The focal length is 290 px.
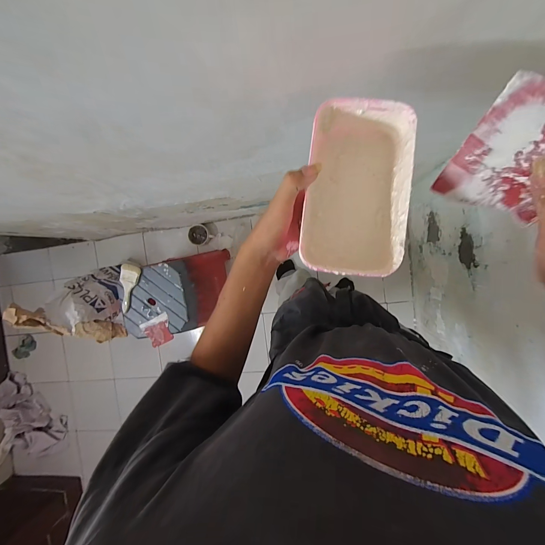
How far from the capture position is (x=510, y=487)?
0.557ft

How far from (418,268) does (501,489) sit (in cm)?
119.5

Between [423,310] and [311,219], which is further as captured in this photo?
[423,310]

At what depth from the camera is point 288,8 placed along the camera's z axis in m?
0.27

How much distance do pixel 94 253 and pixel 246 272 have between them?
63.52 inches

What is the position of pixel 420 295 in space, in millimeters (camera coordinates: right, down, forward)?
(653, 102, 1261)

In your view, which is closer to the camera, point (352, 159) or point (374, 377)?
point (374, 377)

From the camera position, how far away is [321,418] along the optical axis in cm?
21.1

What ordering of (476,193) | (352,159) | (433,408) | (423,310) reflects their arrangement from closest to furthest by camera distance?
(433,408) < (476,193) < (352,159) < (423,310)

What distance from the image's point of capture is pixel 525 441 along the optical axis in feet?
0.68

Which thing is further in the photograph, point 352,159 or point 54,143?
point 54,143

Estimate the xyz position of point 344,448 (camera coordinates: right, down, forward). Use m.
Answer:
(0.048, 0.116, 0.188)

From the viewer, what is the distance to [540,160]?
10.16 inches

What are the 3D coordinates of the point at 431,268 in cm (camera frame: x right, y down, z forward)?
(61.0, -1.7, 109.8)

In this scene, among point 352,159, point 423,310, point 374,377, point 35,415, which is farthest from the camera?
point 35,415

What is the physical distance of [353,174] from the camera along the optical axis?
1.207 feet

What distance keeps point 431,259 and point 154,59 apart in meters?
1.08

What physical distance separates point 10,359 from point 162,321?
1273 mm

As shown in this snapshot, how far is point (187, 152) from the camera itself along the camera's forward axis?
1.926ft

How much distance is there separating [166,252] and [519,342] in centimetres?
151.4

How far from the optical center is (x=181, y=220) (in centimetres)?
143.7

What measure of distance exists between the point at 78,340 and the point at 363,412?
74.26 inches

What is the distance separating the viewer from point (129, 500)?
0.645 ft
